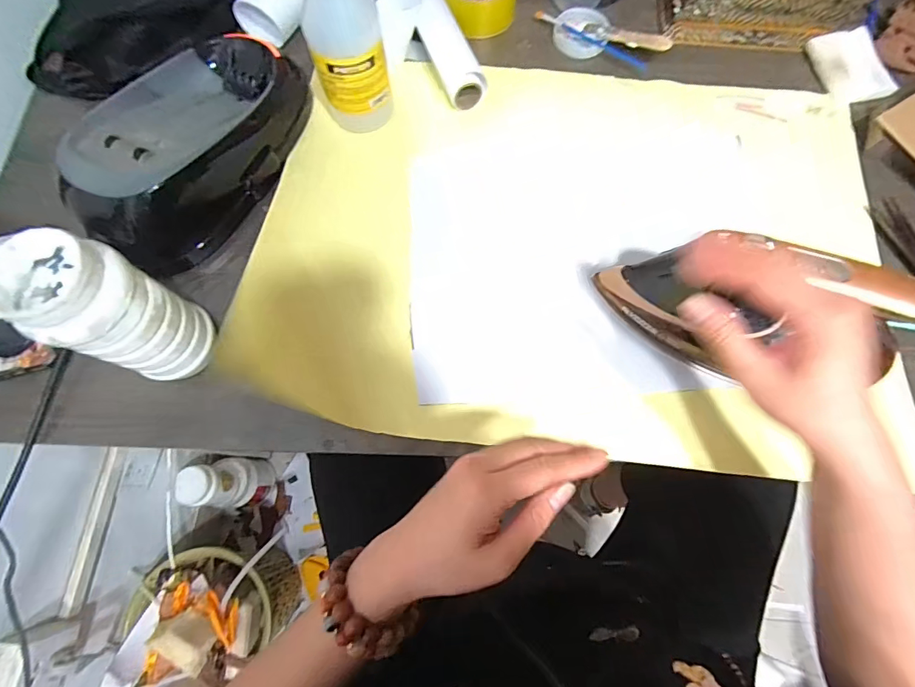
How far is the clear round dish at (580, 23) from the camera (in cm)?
56.1
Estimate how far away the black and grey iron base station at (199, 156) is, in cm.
45.3
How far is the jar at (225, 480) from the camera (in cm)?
98.0
